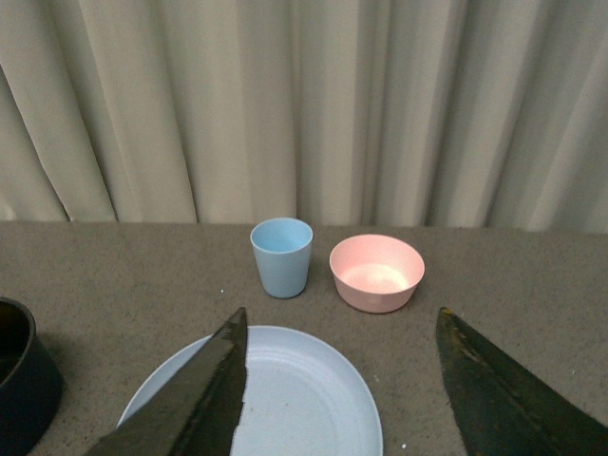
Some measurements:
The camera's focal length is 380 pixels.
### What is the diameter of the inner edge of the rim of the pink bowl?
11.4 centimetres

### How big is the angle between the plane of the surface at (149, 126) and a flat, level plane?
88°

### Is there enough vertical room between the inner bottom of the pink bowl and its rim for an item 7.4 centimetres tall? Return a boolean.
false

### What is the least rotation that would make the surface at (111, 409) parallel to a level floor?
0°

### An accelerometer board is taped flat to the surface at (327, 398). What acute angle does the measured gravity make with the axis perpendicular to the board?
14°

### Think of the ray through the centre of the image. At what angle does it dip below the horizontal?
32°

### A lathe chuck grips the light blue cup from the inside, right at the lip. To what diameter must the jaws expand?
7.0 centimetres

